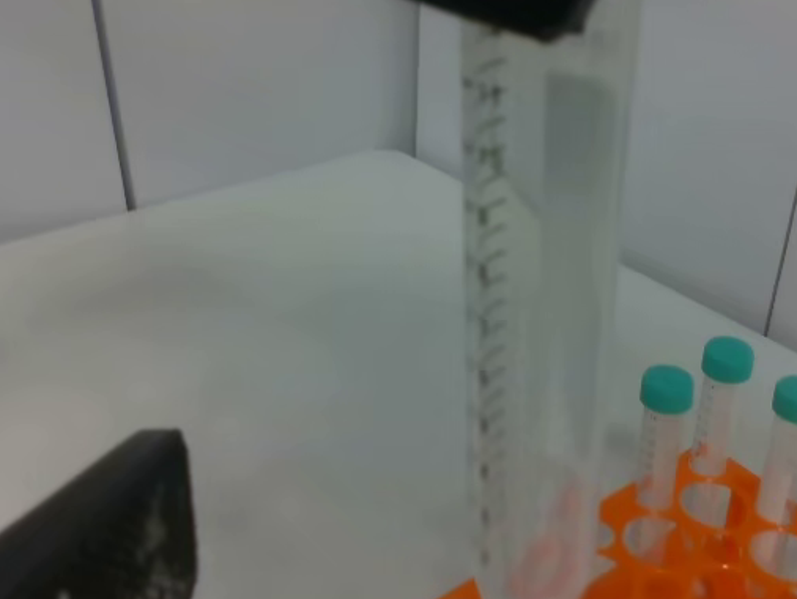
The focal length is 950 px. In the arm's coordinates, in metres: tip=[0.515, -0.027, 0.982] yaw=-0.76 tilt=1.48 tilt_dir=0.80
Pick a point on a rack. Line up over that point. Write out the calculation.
Rack: pixel (679, 569)
Going straight down, the gripper lands: below the picture
Error right in the picture ≈ 0.097 m
Error up in the picture ≈ 0.191 m
Picture right, in the arm's axes = (cos(yaw), sin(yaw)) = (cos(-0.76), sin(-0.76)) = (0.725, -0.689)
Picture up, in the arm's axes = (-sin(yaw), cos(yaw)) = (0.689, 0.725)
Move = error right × picture right + error up × picture up = 0.097 × (0.725, -0.689) + 0.191 × (0.689, 0.725) = (0.202, 0.072) m
New position = tip + move = (0.515, -0.027) + (0.202, 0.072) = (0.717, 0.045) m
Length of the move = √(0.202² + 0.072²) = 0.214 m
Lined up before the move (within 0.02 m)? 0.214 ≥ 0.02, so no
